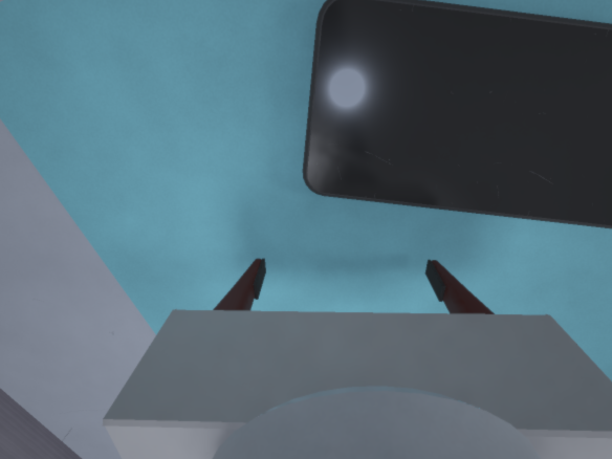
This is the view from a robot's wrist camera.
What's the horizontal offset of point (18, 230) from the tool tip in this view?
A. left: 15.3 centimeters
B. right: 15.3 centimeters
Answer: A.
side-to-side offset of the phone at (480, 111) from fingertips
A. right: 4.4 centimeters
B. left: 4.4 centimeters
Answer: A.
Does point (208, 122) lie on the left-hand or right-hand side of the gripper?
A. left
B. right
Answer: A.
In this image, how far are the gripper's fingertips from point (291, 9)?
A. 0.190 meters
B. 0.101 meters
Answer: B.
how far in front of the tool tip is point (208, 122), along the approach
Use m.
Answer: 0.007 meters
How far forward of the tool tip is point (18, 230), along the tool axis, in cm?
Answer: 0.7 centimeters
